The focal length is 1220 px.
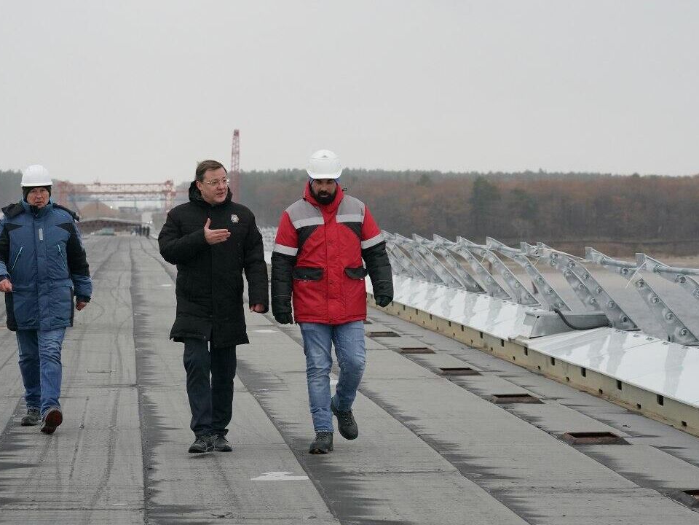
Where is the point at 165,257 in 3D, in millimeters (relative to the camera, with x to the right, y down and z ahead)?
(-1339, -34, 8917)

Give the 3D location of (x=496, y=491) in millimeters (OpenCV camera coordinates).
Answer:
(924, 1435, 7666)

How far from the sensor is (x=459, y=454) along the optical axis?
896 centimetres

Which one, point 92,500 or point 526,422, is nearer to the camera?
point 92,500

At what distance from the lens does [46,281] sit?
32.0 ft

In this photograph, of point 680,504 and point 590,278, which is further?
point 590,278

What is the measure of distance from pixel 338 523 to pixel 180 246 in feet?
8.97

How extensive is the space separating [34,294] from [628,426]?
5.05m

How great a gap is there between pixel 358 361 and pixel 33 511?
2.91 meters

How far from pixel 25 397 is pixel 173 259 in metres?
2.11

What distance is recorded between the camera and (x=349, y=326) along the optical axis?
8.99 m

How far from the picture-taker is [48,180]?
9.81 meters

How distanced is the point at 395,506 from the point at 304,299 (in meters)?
2.15

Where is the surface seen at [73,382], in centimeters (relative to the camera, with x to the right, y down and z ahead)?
(-291, 126, 1289)

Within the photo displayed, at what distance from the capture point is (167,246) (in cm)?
879

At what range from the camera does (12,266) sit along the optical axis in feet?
32.0

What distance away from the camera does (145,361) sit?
1506 cm

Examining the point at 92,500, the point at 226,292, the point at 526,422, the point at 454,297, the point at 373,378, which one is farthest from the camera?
the point at 454,297

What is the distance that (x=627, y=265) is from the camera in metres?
13.7

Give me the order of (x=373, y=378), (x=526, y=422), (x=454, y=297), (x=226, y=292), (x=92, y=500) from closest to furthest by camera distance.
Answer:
(x=92, y=500), (x=226, y=292), (x=526, y=422), (x=373, y=378), (x=454, y=297)

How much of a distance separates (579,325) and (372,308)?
1192 cm

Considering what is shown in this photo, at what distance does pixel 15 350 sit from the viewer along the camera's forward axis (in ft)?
52.8
